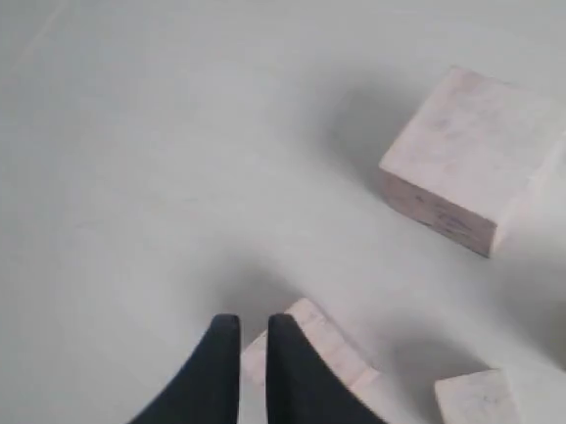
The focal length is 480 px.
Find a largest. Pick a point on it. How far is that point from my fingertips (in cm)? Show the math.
Where the fingertips would meet: at (249, 344), depth ≈ 12.0 cm
Largest: at (473, 171), depth ≈ 28.3 cm
Forward = object depth - fingertip depth = 28.3 - 12.0 = 16.3 cm
Right of the fingertips ≈ 13.0 cm
Down from the fingertips ≈ -5.8 cm
Distance = √(forward² + right² + down²) = √(16.3² + 13.0² + (-5.8)²) = 21.6 cm
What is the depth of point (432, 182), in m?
0.289
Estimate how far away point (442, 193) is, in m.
0.284
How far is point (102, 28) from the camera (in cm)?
55.1
